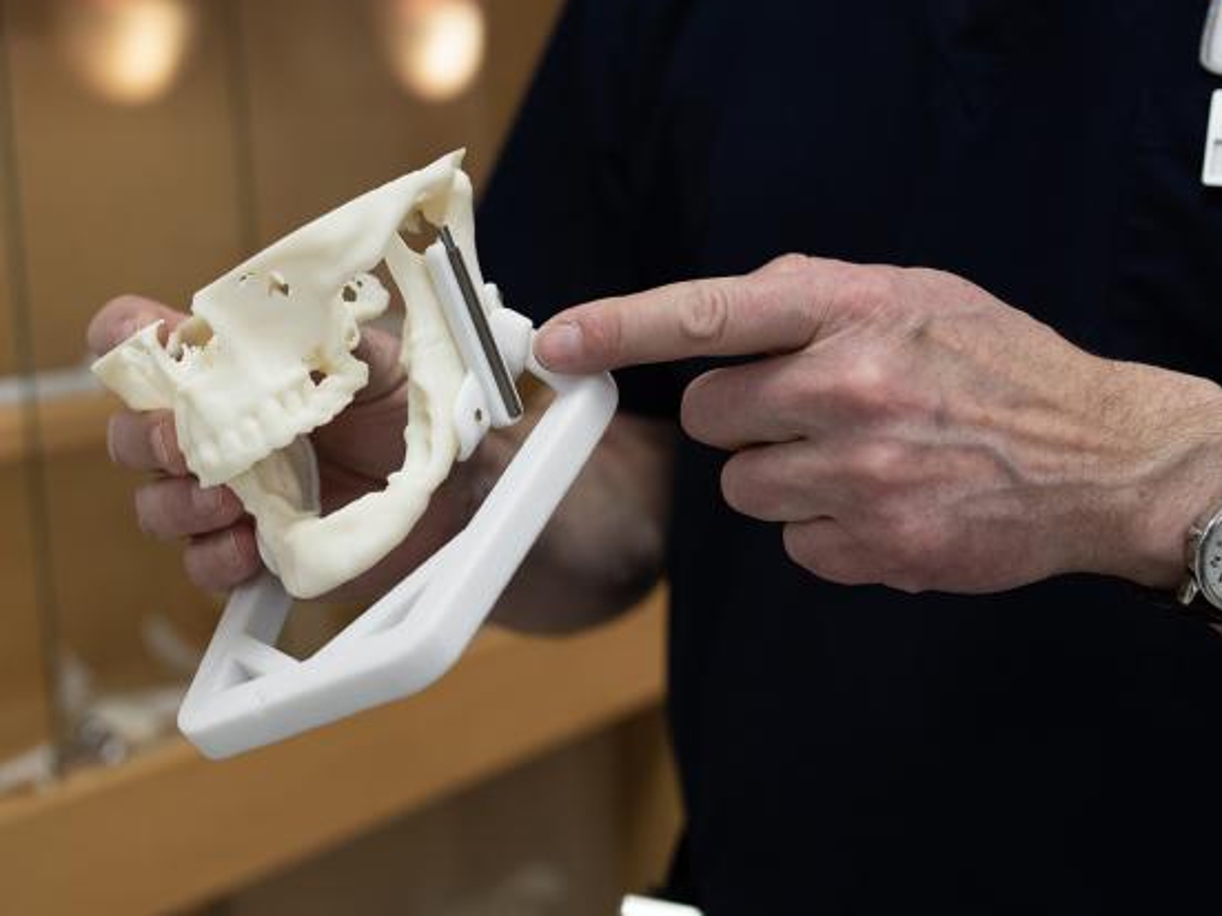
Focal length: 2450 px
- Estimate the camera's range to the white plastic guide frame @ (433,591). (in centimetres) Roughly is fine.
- 63 cm
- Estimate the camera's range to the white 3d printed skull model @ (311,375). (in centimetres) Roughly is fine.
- 72 cm
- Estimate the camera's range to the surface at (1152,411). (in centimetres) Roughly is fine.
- 67 cm
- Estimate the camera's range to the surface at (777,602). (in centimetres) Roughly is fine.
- 85 cm
